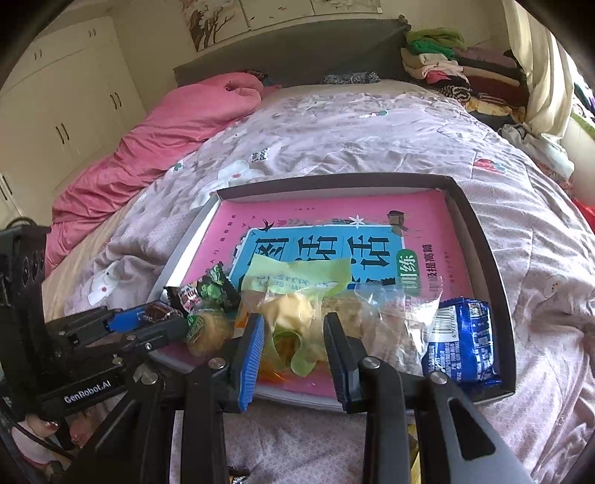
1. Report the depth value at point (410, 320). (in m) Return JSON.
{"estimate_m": 0.110}
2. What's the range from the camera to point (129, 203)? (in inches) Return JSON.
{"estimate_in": 20.6}
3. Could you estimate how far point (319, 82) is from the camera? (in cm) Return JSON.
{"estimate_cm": 139.3}
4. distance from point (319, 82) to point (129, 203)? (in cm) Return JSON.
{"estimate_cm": 165.9}
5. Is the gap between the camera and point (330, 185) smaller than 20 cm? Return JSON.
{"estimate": false}
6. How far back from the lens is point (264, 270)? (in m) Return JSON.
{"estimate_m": 0.161}
